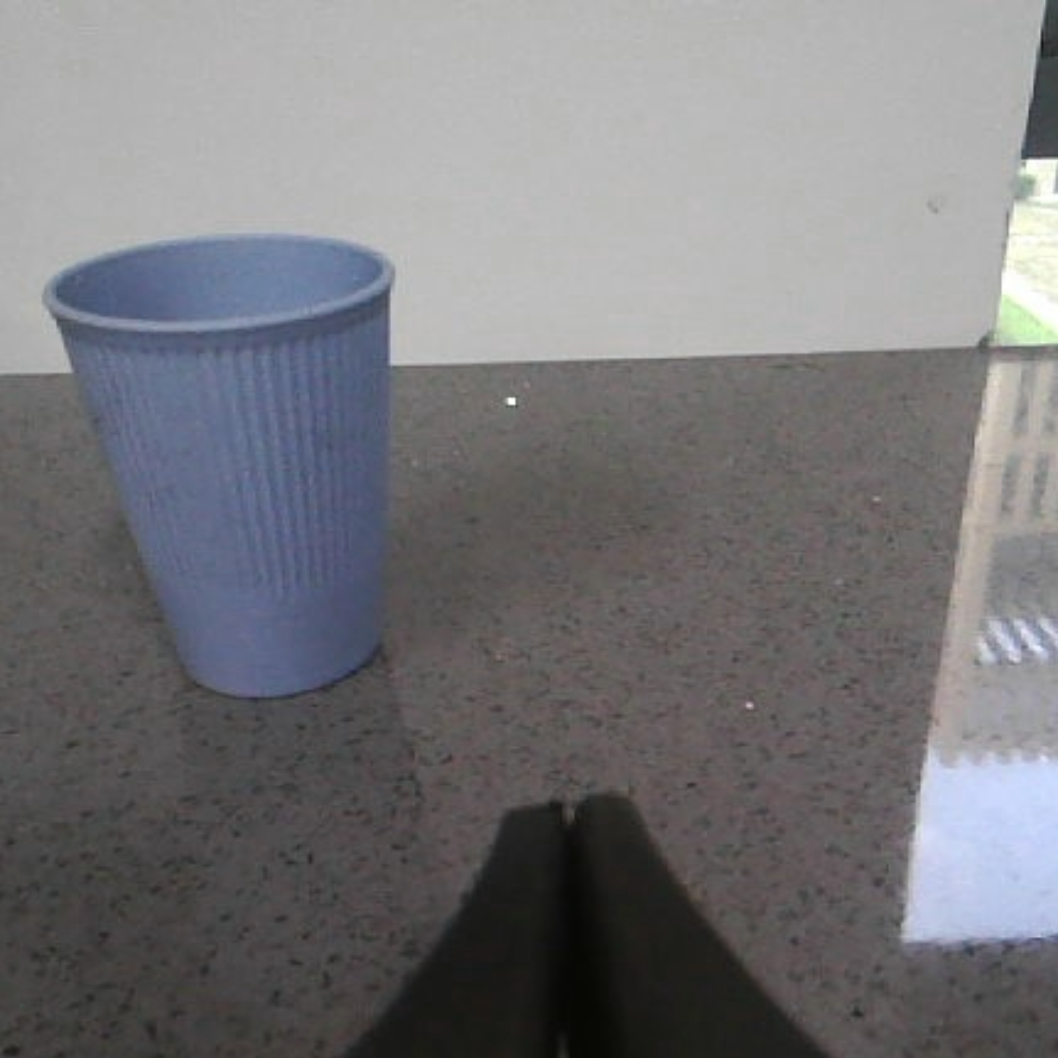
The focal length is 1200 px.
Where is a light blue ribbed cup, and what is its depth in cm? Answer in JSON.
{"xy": [229, 357], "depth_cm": 26.1}
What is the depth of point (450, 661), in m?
0.336
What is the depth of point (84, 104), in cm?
49.6
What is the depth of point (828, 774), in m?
0.292
